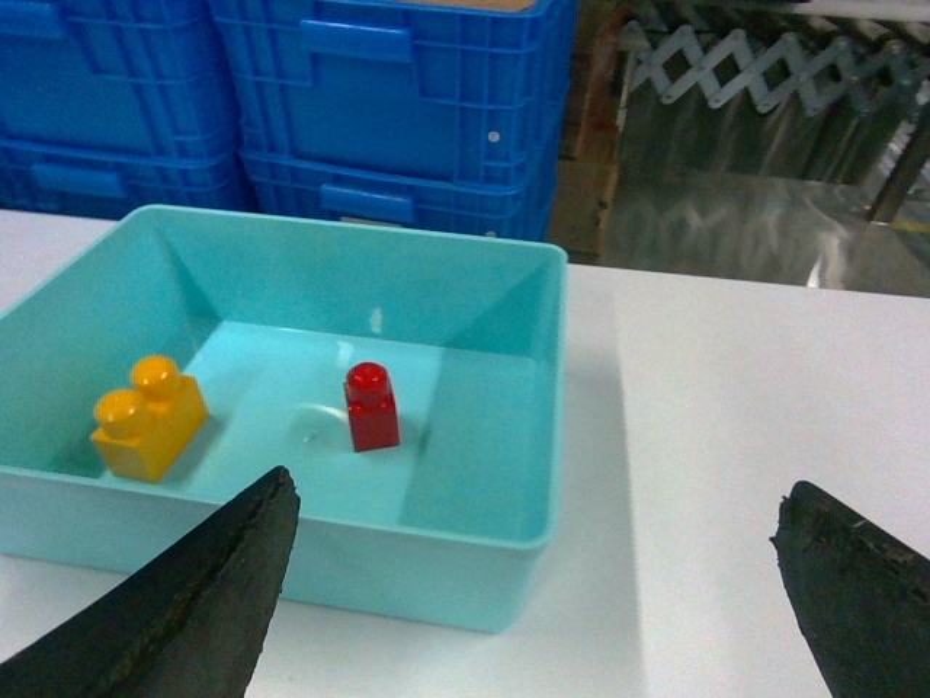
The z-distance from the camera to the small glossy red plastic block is 36.1 centimetres.
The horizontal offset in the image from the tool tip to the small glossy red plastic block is 7.6 centimetres to the left.
